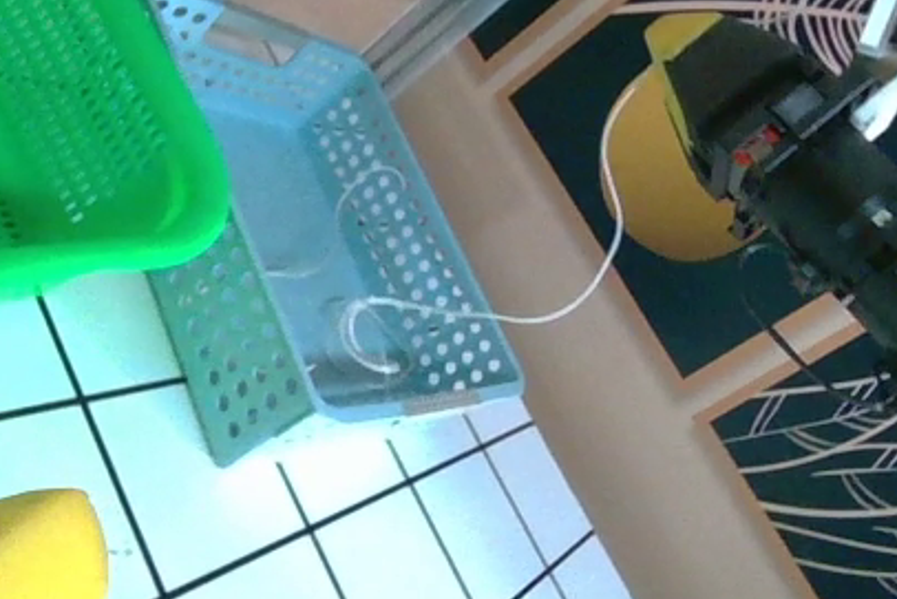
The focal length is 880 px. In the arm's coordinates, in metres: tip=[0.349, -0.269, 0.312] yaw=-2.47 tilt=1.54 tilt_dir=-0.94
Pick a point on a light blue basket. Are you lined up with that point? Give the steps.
Light blue basket: at (237, 334)
Spot straight below the gripper: below the image
Gap right in the image ~ 0.049 m
Gap up in the image ~ 0.293 m
Image right, in the arm's axes = (cos(yaw), sin(yaw)) = (cos(-2.47), sin(-2.47)) = (-0.783, -0.622)
Image up, in the arm's axes = (-sin(yaw), cos(yaw)) = (0.622, -0.783)
Move = gap right * image right + gap up * image up = 0.049 * (-0.783, -0.622) + 0.293 * (0.622, -0.783) = (0.144, -0.260) m
New position = tip + move = (0.349, -0.269) + (0.144, -0.260) = (0.493, -0.529) m
Distance to move = sqrt(0.144**2 + (-0.260)**2) = 0.297 m
Lined up (within 0.02 m)? 0.297 >= 0.02, so no
